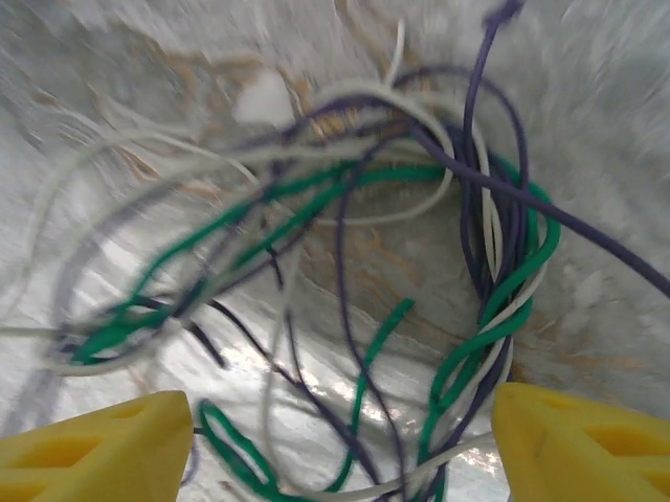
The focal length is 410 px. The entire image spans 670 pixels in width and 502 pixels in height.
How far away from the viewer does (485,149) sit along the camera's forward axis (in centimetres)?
10.8

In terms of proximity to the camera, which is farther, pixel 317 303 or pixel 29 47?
pixel 29 47

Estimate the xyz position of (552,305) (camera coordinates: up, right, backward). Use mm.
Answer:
(-14, 56, -106)

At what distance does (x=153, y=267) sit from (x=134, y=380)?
0.045 metres

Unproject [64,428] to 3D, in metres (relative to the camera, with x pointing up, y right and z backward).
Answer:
(-0.032, -0.049, -0.073)

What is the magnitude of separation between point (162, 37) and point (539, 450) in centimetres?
15.5

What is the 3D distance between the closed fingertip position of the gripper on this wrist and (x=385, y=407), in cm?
3.5

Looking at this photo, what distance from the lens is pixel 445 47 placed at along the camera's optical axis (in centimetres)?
10.8

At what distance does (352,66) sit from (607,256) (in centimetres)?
8.5

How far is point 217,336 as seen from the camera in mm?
139

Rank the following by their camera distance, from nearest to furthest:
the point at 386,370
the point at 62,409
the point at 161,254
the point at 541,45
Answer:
1. the point at 541,45
2. the point at 386,370
3. the point at 161,254
4. the point at 62,409

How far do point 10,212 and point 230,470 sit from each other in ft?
0.442

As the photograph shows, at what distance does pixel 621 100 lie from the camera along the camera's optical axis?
0.097 meters

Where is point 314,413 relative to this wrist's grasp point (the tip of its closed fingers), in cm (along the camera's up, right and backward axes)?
(-1.7, -0.8, -3.8)

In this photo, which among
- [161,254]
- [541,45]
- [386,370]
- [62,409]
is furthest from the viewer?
[62,409]

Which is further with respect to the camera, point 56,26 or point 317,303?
point 56,26

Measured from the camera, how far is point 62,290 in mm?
160

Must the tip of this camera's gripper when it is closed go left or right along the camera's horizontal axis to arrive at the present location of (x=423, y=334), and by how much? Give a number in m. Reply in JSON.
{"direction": "right", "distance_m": 0.024}

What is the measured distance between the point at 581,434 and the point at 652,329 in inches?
1.96

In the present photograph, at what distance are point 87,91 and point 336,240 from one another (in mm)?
108

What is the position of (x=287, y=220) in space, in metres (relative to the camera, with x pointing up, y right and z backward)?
(0.010, -0.015, -0.127)

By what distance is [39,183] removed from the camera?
0.158m

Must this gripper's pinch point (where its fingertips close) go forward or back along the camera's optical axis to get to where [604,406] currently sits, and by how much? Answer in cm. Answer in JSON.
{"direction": "back", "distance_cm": 1.7}

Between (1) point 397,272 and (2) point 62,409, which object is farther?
(2) point 62,409

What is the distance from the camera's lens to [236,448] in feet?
0.463

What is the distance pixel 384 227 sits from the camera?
118 millimetres

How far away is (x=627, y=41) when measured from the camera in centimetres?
9.6
